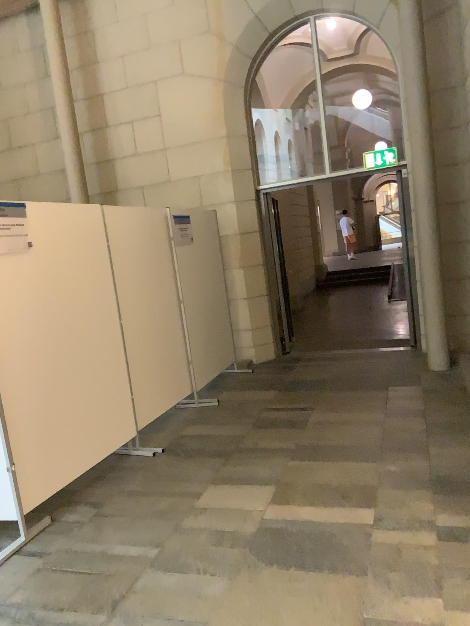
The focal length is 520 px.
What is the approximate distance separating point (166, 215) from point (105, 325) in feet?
4.60

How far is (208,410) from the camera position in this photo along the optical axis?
191 inches

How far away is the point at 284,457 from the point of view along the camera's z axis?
11.9 feet

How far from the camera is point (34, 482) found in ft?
10.1

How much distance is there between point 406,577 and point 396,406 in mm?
2225

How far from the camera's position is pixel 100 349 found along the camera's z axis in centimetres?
374

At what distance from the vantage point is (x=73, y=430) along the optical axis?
342 cm

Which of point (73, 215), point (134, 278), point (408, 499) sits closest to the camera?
point (408, 499)

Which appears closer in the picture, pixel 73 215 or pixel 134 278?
pixel 73 215

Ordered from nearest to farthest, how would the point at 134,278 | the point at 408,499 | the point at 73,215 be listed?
the point at 408,499 < the point at 73,215 < the point at 134,278

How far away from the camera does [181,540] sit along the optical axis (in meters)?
2.75

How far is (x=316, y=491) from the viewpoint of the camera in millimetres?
3088

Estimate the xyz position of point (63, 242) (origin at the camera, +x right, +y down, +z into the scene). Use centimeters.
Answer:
(-114, -46, 345)

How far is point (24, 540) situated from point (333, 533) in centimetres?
172

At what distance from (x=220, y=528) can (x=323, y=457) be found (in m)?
1.02

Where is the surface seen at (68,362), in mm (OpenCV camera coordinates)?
(-1094, 332, 3406)

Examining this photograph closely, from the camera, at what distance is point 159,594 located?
2.33 m

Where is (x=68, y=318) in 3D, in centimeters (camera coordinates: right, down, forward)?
(-110, 4, 344)

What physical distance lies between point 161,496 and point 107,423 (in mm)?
771

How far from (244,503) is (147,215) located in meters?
2.57

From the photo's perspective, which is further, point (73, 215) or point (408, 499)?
point (73, 215)

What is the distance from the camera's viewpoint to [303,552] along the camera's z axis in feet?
8.22
